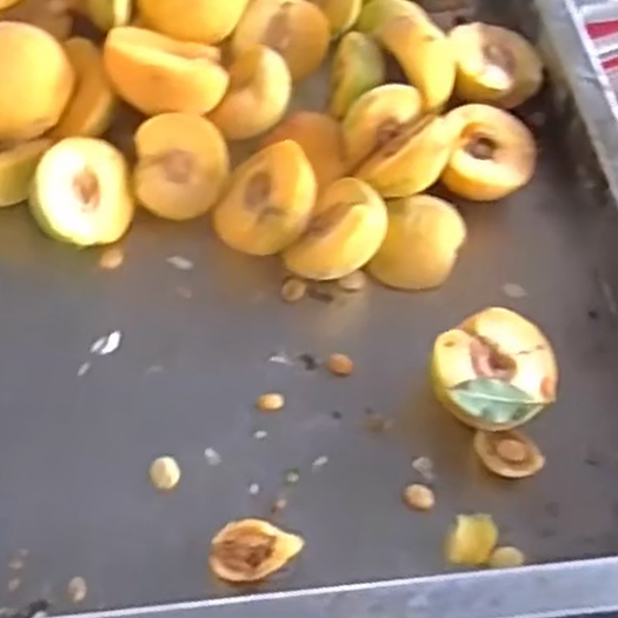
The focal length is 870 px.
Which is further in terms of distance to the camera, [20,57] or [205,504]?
[20,57]

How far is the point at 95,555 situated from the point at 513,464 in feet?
0.722

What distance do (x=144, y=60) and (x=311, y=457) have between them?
251mm

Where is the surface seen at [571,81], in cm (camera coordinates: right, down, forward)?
(17.0, -14.9, 56.5)

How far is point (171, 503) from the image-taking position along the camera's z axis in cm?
45.9

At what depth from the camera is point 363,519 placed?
0.466 meters

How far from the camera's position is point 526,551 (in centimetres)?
46.2

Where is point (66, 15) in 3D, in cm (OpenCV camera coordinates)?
(-17.0, -20.5, 58.5)

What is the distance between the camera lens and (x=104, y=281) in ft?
1.717

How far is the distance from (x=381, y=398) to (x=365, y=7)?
29.7 centimetres

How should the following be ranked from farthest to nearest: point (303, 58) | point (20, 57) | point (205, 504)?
1. point (303, 58)
2. point (20, 57)
3. point (205, 504)

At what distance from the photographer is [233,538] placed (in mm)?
440

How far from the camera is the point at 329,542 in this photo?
17.96 inches

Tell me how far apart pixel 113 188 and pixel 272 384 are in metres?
0.156

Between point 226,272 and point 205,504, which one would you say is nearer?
point 205,504

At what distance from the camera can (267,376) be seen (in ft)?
1.637

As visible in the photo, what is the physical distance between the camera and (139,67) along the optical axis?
1.665 feet

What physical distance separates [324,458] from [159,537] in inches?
3.78

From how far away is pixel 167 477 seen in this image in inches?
18.14

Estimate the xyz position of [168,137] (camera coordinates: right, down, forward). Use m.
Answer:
(-0.087, -0.106, 0.524)

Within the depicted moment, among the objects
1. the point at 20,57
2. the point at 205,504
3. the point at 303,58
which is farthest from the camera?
the point at 303,58

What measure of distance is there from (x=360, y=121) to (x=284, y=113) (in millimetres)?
52
